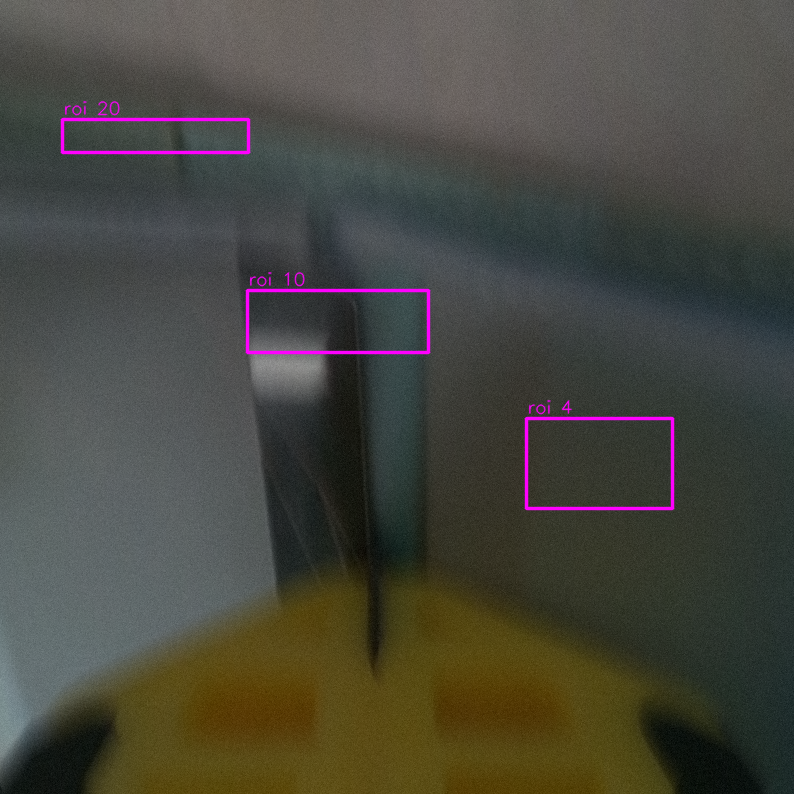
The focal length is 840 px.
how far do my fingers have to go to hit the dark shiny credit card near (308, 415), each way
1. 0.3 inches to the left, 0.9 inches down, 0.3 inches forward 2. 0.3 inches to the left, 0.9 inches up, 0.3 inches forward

2

